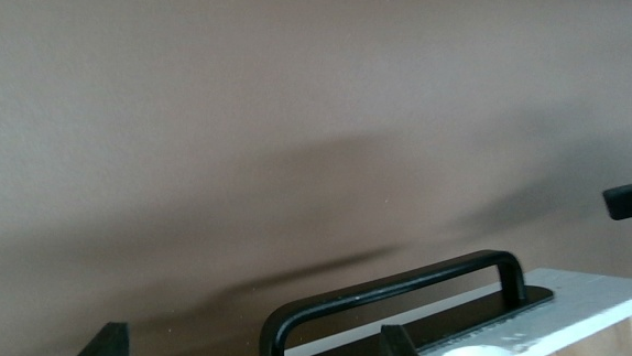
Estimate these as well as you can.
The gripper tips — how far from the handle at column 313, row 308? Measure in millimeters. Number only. 60
